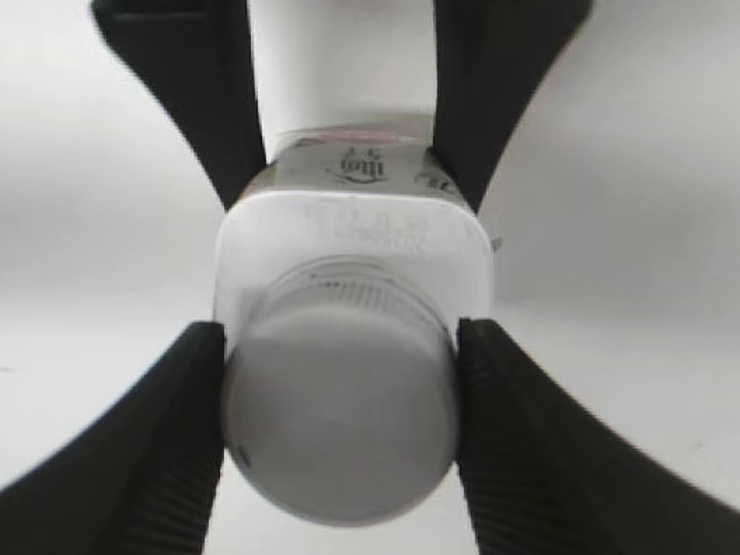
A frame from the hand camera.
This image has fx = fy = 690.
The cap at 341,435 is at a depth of 11.1 centimeters.
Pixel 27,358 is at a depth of 24.5 centimeters.
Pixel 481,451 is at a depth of 10.5 centimeters.
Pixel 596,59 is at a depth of 21.6 centimeters.
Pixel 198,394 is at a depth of 9.9 centimeters.
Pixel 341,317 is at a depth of 10.8 centimeters.
